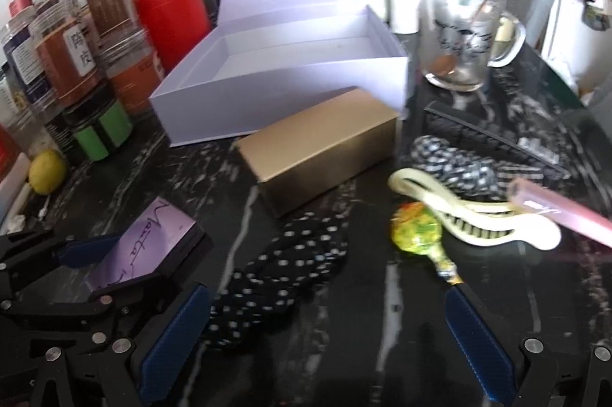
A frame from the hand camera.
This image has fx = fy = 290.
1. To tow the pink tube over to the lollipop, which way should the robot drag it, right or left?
left
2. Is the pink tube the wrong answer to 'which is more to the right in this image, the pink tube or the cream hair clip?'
no
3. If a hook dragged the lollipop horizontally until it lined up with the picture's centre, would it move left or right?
left
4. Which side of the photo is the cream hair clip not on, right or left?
left
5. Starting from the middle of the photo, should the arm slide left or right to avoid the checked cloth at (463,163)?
left
